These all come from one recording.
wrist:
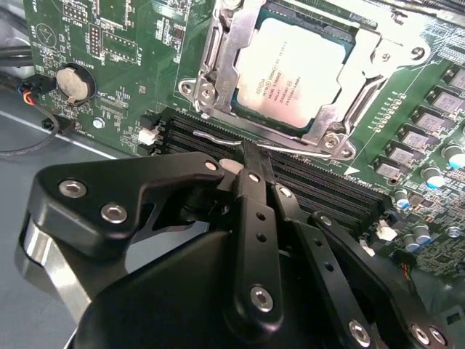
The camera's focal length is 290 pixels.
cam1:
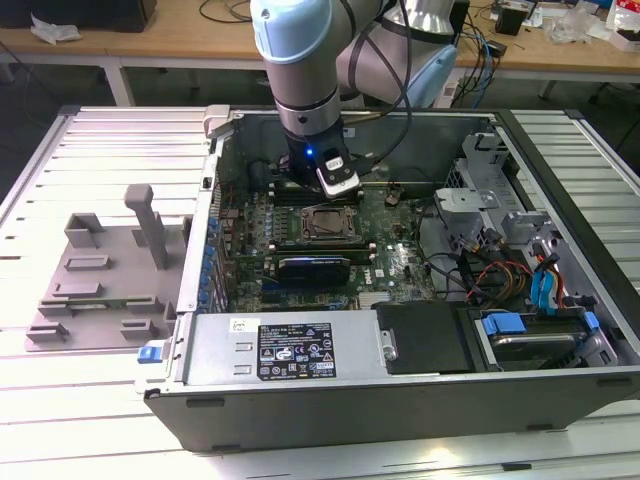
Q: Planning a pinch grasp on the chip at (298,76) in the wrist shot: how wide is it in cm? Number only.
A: 4.9
